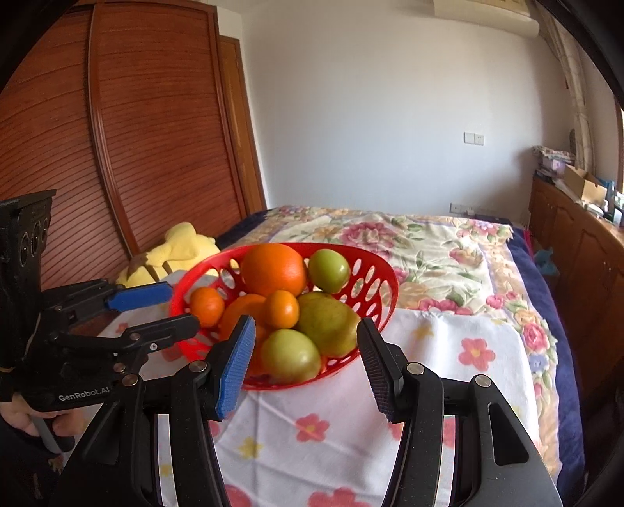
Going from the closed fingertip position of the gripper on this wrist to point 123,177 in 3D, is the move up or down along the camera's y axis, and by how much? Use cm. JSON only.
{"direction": "up", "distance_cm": 32.9}

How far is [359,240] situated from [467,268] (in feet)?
1.62

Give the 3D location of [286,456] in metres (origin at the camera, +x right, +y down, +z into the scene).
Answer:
(-0.018, 0.186, 0.167)

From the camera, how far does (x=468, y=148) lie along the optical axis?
4.527 feet

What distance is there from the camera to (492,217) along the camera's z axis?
4.961ft

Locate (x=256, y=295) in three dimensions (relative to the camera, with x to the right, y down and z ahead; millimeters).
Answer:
(-55, 42, 266)

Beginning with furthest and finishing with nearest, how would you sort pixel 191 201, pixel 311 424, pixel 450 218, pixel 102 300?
pixel 450 218 → pixel 191 201 → pixel 311 424 → pixel 102 300

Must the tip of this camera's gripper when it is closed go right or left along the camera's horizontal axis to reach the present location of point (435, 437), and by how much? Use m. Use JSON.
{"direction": "right", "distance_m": 0.034}

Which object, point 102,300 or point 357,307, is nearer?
point 102,300

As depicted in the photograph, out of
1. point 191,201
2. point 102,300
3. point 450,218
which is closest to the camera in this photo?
point 102,300

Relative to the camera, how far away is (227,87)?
1.00 metres

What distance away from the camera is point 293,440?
183mm

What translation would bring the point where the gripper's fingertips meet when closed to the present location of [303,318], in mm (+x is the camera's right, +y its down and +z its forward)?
(-3, 22, 99)

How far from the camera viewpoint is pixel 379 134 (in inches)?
64.70

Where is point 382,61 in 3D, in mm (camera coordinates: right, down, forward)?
(577, -1479, 1285)

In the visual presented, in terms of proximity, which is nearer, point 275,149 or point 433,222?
point 433,222

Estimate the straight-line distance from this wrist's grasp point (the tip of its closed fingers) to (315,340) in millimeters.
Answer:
92

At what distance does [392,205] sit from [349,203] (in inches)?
15.14

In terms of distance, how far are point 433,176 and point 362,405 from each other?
1888mm

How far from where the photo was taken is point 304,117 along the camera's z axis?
1.80m

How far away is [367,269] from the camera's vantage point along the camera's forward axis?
0.28 meters

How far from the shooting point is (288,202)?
7.700 feet

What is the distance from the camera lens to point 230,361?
0.08 metres

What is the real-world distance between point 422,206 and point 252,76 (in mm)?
1934

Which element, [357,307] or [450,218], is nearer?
[357,307]

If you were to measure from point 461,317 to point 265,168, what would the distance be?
7.432 ft

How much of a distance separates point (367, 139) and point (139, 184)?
1.63 m
